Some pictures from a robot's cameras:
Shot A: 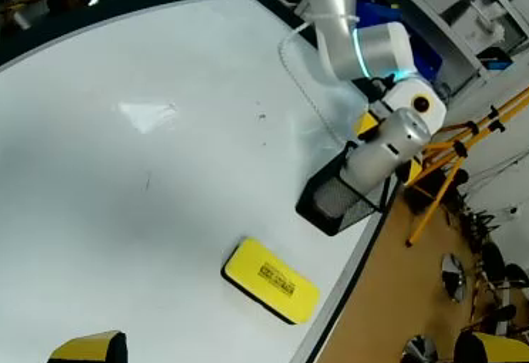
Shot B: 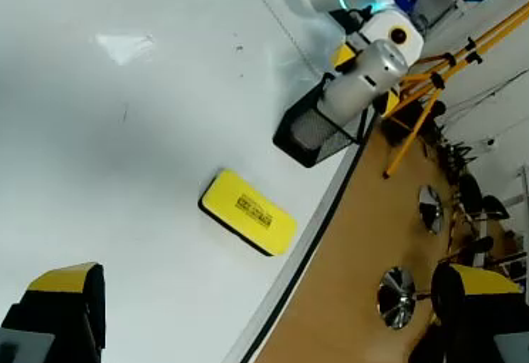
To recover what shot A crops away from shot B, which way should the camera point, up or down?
down
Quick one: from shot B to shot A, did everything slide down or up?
down
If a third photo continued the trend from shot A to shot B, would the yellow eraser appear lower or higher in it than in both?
higher
